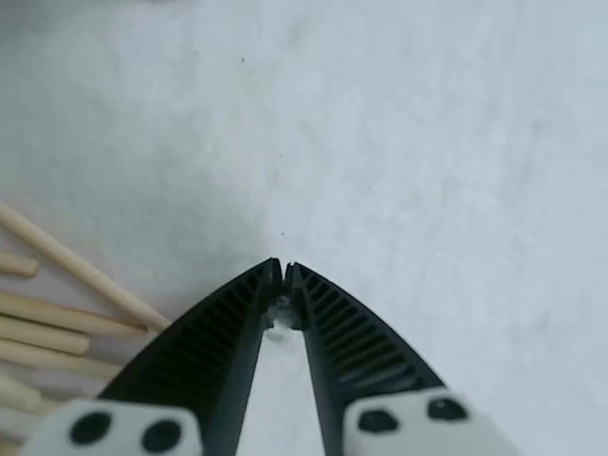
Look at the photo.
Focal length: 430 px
(1) Which of pixel [551, 317] or pixel [158, 428] is the shorter distance from the camera?
Options: pixel [158, 428] | pixel [551, 317]
Solution: pixel [158, 428]
(2) depth check: pixel [15, 409] vs pixel [584, 266], which is farther
Options: pixel [584, 266] | pixel [15, 409]
Solution: pixel [584, 266]
(3) How far back from the lens is pixel [518, 204]?
Options: 4.4 centimeters | 12.0 centimeters | 7.2 centimeters | 19.8 centimeters
Solution: 19.8 centimeters
(4) Which is more close to camera, pixel [138, 329] or pixel [598, 44]?
Options: pixel [598, 44] | pixel [138, 329]
Solution: pixel [138, 329]
(5) Estimate the true distance between pixel [598, 44] and pixel [584, 266].
Options: 45.9 centimeters | 5.4 centimeters | 11.0 centimeters | 22.5 centimeters
Solution: 11.0 centimeters
